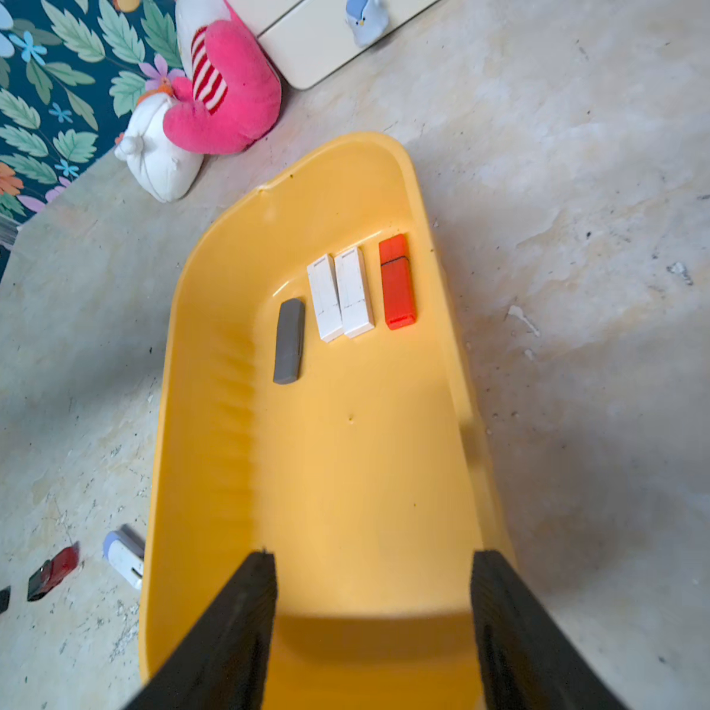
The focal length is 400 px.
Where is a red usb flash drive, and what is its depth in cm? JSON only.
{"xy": [399, 306], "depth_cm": 21.9}
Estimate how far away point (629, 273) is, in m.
0.173
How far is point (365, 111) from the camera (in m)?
0.301
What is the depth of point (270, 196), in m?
0.236
